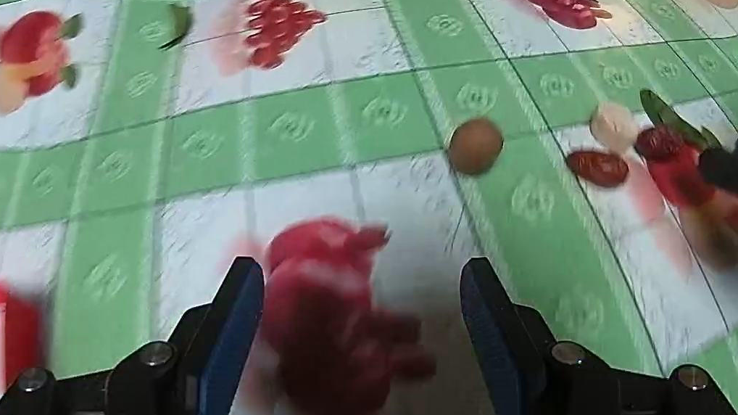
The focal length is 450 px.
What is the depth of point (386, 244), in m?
0.180
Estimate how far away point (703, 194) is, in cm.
18.4
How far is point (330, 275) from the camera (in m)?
0.172
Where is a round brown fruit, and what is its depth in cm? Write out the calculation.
Position in the image: (477, 142)
Endpoints: (460, 172), (489, 120)
Size in the image = √((489 - 460)² + (172 - 120)²) = 60 px
Actual size ≈ 2.6 cm
Depth = focal length · actual size / size in the image = 450 · 2.6 / 60 = 19.5 cm
